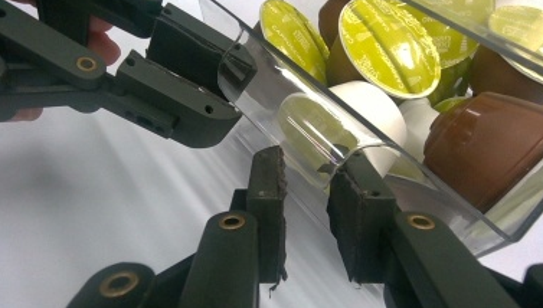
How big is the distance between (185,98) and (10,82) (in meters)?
0.04

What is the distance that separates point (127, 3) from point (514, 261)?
0.22 m

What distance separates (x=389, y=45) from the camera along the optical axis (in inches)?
4.37

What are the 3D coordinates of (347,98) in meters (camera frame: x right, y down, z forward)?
(0.024, -0.018, 0.100)

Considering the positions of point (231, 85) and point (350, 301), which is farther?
point (350, 301)

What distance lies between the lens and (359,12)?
0.12 meters

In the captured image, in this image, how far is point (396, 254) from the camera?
0.204ft

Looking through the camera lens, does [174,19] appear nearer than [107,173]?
Yes

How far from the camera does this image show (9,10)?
0.09m

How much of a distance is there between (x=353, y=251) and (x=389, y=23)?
8.9 cm

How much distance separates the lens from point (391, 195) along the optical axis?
68 mm

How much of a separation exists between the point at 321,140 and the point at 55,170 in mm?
196

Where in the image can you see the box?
[522, 212]

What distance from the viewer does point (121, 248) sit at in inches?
7.01

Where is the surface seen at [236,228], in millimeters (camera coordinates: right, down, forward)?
(-7, 15, 64)

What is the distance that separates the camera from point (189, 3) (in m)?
0.31

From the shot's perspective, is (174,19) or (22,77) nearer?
(22,77)

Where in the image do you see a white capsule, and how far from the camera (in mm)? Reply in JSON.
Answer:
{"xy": [370, 104], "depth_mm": 99}

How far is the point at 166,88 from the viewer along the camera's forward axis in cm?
9.7
